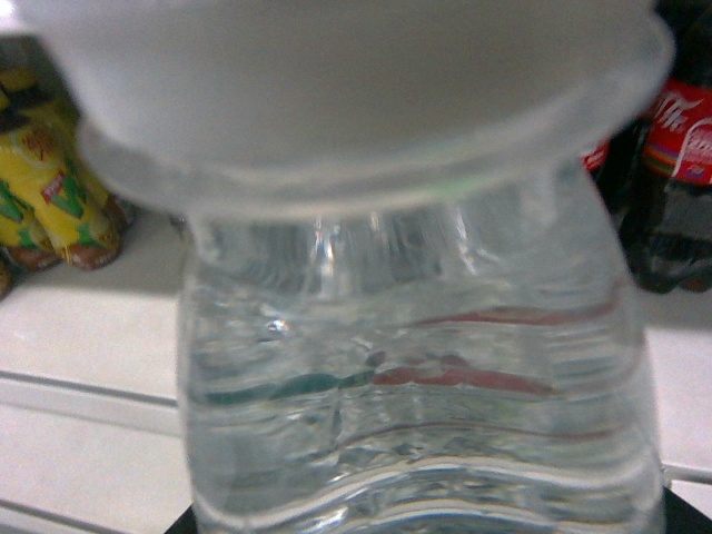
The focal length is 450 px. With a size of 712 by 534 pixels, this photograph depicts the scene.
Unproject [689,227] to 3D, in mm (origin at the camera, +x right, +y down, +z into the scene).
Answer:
(235, -36, 318)

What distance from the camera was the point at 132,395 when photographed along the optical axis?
38.8 cm

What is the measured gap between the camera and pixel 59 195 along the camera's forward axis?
1.497ft

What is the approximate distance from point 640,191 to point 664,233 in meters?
0.036

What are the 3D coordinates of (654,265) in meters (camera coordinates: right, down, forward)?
(0.230, -0.010, 0.348)

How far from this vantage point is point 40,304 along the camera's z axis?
0.498 m

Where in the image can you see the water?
(413, 367)

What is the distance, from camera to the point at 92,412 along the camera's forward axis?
40.0cm

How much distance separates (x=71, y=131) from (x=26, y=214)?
0.106 meters

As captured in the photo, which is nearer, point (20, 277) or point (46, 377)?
point (46, 377)

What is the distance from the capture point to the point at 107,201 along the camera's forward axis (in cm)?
51.4

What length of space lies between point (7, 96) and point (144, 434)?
0.360 m

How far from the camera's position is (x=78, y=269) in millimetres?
538

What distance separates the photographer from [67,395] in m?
0.402

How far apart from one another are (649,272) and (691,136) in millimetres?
112

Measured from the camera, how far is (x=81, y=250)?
1.627 ft
